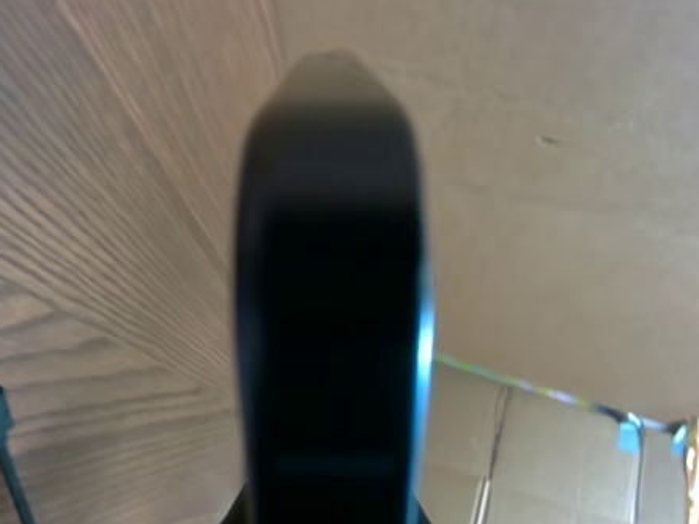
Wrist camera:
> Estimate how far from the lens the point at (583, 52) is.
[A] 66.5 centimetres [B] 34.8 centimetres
[B] 34.8 centimetres
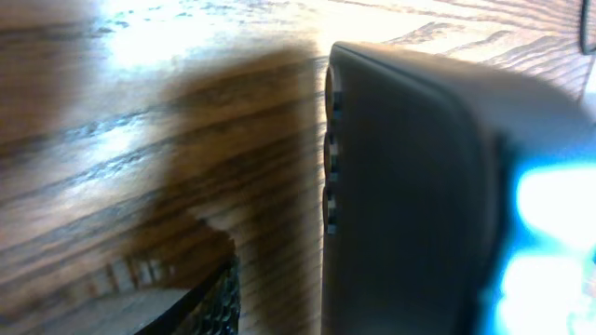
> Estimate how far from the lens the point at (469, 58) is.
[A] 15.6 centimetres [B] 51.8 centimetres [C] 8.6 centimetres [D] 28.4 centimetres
[A] 15.6 centimetres
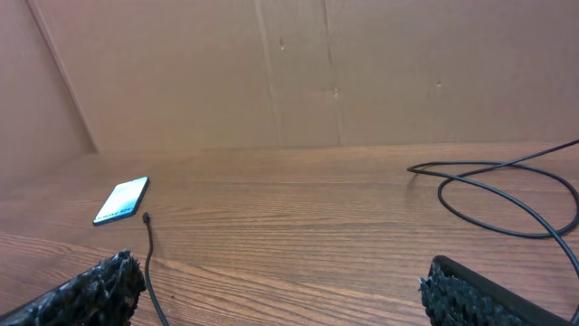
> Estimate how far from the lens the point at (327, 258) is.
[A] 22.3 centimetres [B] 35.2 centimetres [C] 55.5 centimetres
[B] 35.2 centimetres
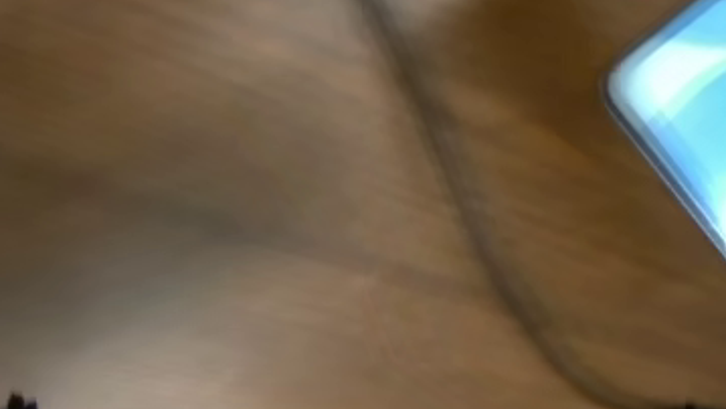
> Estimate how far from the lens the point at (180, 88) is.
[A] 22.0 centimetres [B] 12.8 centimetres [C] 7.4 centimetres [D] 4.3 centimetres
[A] 22.0 centimetres
